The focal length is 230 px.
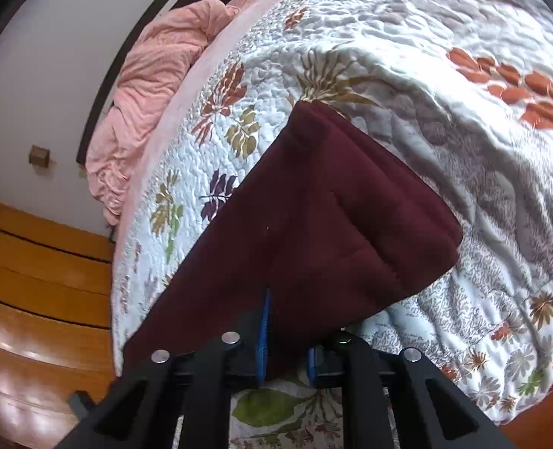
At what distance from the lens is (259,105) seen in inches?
8.88

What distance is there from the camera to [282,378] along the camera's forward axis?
115 mm

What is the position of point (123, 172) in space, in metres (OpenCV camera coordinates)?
(-0.902, -0.314, 1.126)

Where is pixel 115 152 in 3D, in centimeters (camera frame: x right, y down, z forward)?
(-94.6, -43.3, 107.0)

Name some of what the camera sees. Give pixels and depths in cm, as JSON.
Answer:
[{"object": "quilt", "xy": [454, 134], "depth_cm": 7.5}, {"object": "pants", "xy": [322, 211], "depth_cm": 10.6}]

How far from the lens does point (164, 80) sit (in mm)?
965

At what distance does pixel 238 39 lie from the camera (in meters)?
0.452

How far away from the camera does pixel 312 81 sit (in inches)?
6.44

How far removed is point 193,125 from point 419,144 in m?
0.411

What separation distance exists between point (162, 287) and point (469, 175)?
0.368m

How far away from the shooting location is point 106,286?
1783 mm

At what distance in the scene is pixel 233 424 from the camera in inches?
5.09

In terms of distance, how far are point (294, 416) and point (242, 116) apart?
28.3cm

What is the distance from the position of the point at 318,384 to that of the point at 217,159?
0.837 feet

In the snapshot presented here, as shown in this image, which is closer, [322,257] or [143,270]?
[322,257]

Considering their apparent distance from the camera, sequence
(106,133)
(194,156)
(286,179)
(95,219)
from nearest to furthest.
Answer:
(286,179), (194,156), (106,133), (95,219)

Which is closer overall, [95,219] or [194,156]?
[194,156]

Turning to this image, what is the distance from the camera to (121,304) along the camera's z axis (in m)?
0.584
